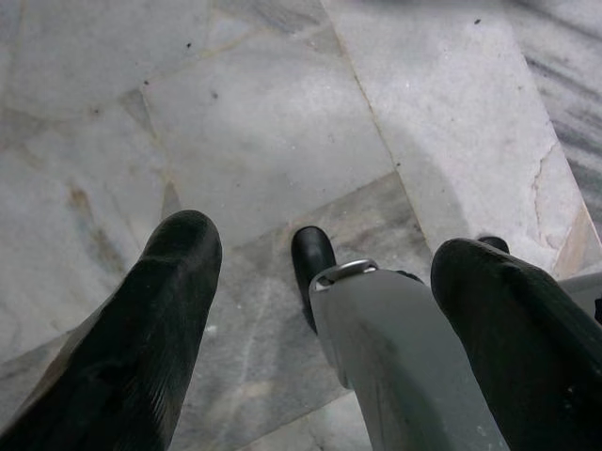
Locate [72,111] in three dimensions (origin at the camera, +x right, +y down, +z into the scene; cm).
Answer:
(-36.7, -18.2, 59.9)

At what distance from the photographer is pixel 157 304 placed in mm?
63

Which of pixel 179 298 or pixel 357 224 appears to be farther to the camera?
pixel 357 224

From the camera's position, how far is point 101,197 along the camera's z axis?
0.613 metres

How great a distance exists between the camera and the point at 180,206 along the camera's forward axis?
619 millimetres

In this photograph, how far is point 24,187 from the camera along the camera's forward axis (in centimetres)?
60.5

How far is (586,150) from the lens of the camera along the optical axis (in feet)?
2.150

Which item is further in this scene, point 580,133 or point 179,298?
point 580,133

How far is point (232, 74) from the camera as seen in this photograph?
0.609 metres

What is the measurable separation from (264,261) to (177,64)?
345 millimetres

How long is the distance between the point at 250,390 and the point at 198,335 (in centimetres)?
59.9

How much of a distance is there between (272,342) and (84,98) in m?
0.495

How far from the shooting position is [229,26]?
1.986ft

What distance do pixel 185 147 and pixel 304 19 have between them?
0.283 metres

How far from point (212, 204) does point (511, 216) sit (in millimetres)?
505

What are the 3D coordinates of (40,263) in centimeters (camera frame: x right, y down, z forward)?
(-42.8, 6.1, 61.4)

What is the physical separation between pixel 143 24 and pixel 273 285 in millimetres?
462

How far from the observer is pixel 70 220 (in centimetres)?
61.3

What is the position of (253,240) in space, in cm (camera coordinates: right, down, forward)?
(-8.3, 2.3, 62.3)

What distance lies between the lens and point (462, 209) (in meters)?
0.644

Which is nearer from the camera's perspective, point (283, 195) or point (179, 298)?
point (179, 298)
